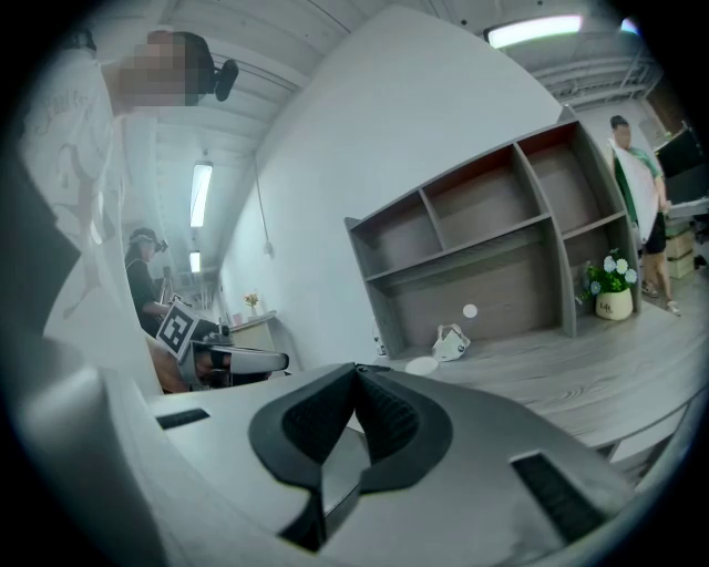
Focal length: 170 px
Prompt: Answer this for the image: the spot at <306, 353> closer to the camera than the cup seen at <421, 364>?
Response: no

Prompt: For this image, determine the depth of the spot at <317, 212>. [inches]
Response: 38.3 in or so.

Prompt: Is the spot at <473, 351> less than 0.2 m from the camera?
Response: no

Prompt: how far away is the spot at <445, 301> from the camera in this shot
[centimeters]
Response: 58.9 cm or so.

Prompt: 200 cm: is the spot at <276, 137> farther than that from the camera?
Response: no

